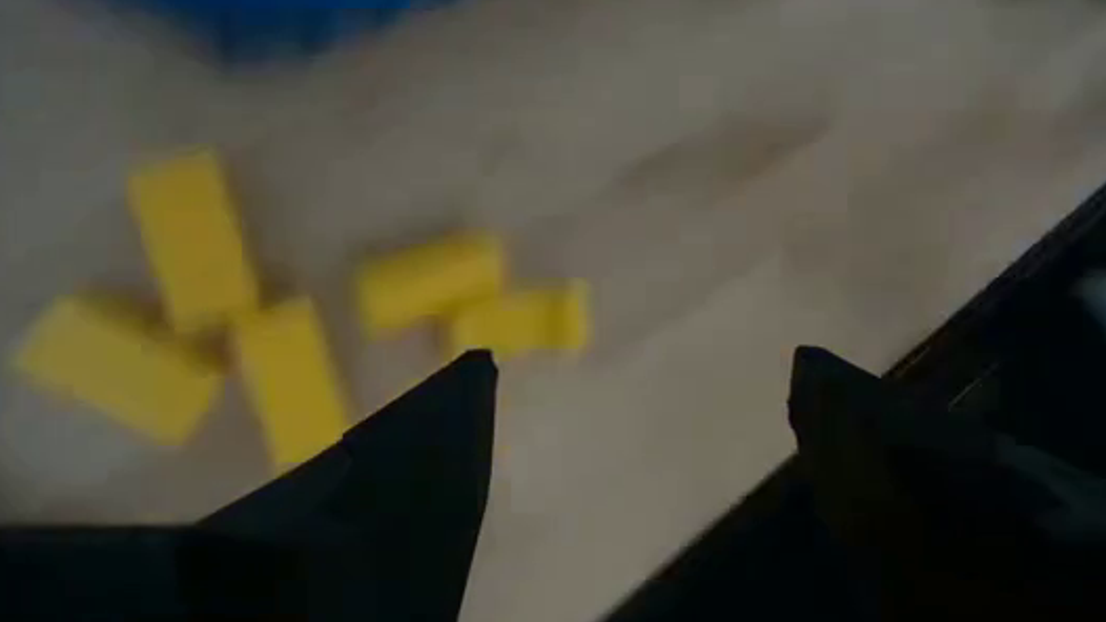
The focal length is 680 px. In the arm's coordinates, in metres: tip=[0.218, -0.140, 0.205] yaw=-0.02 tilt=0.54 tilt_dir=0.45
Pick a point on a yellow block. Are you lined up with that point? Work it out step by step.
Yellow block: at (95, 356)
Spot straight below the gripper: (392, 259)
Offset right in the picture: about -0.101 m
Offset up in the picture: about -0.025 m
Picture right, in the arm's axes = (cos(yaw), sin(yaw)) = (cos(-0.02), sin(-0.02)) = (1.000, -0.020)
Picture up, in the arm's axes = (-sin(yaw), cos(yaw)) = (0.020, 1.000)
Move = offset right * picture right + offset up * picture up = -0.101 * (1.000, -0.020) + (-0.025) * (0.020, 1.000) = (-0.102, -0.023) m
Goal = tip + move = (0.218, -0.140) + (-0.102, -0.023) = (0.116, -0.163) m
Length of the move = sqrt((-0.102)^2 + (-0.023)^2) = 0.105 m
Lined up (within 0.02 m)? 0.105 >= 0.02, so no
